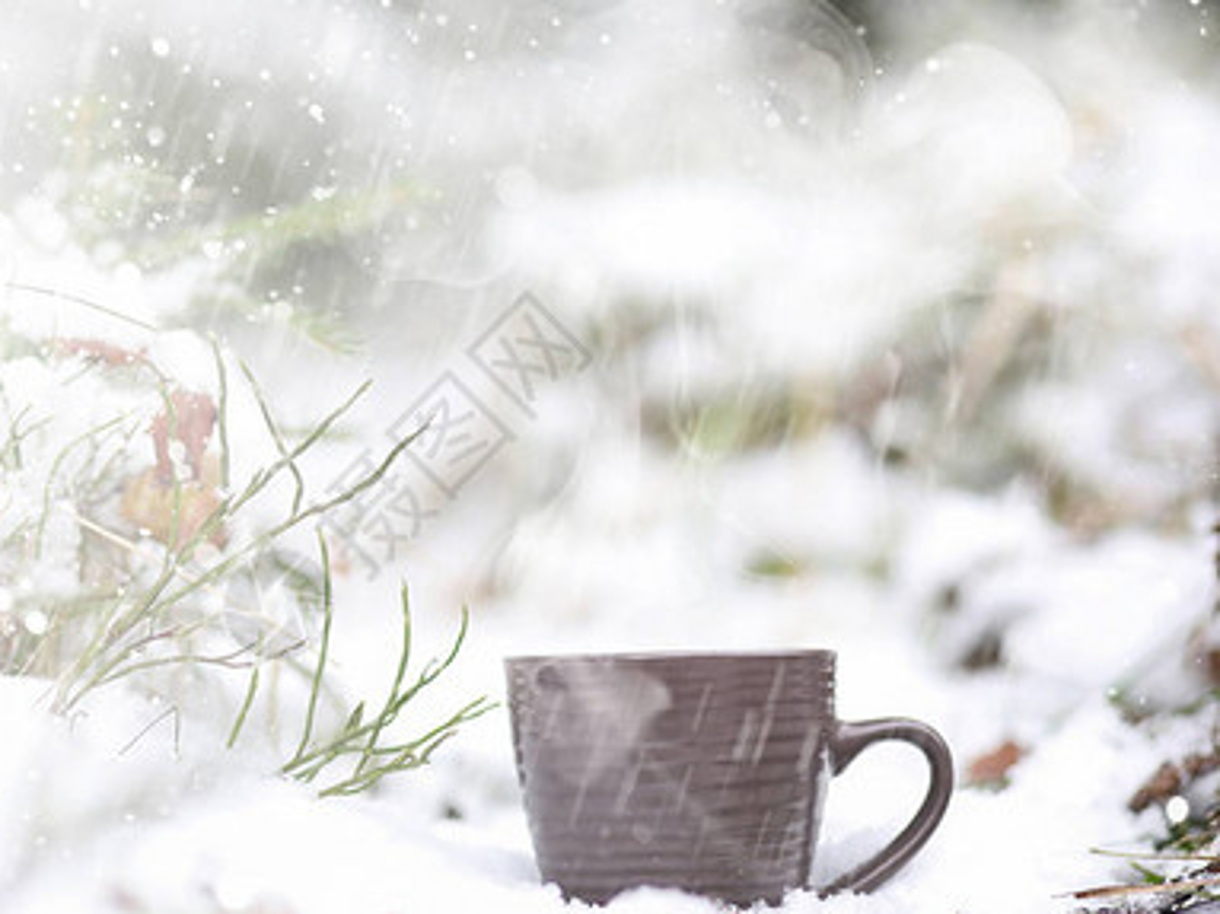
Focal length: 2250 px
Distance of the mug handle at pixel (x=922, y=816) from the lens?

Depth: 66.3 cm.

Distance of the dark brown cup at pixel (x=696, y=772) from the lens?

Depth: 62.6 cm.

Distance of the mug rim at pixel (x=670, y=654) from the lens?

Depth: 63.2 cm.

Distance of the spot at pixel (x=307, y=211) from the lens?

Depth: 85.3 cm.

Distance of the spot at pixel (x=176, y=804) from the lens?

Depth: 58.2 cm.

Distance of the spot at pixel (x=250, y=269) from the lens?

Depth: 83.9 cm.

